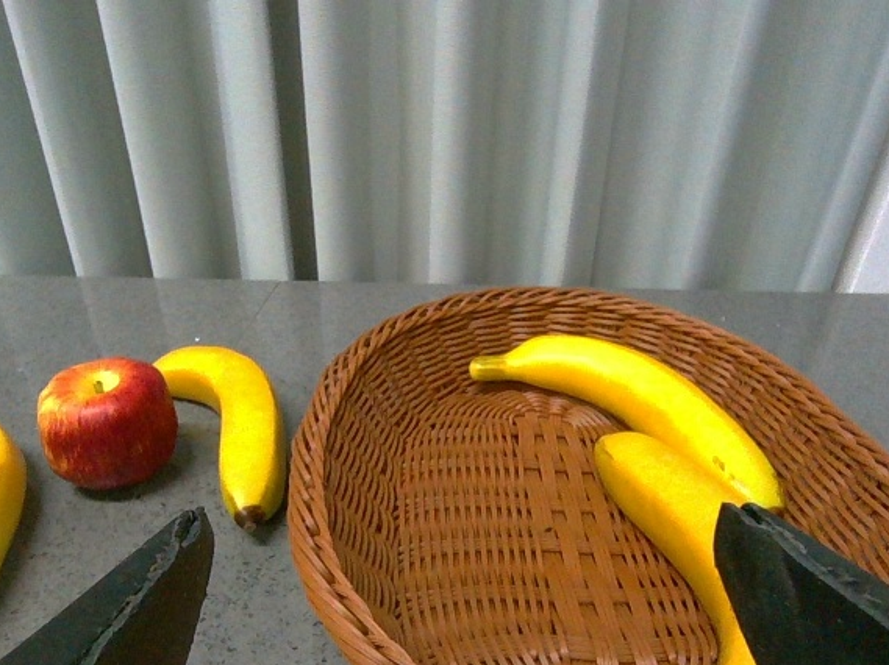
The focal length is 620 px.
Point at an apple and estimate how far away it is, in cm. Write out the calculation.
Location: (107, 420)
Endpoints: (94, 362), (121, 486)
Apparent span = √((121 - 94)² + (486 - 362)²) = 127 px
Actual span ≈ 7.2 cm
Depth = focal length × actual span / apparent span = 620 × 7.2 / 127 = 35.1 cm
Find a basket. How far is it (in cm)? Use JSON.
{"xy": [510, 615], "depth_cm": 26.6}
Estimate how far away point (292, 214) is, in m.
0.625
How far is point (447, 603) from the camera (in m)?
0.270
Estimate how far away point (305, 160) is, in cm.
60.0
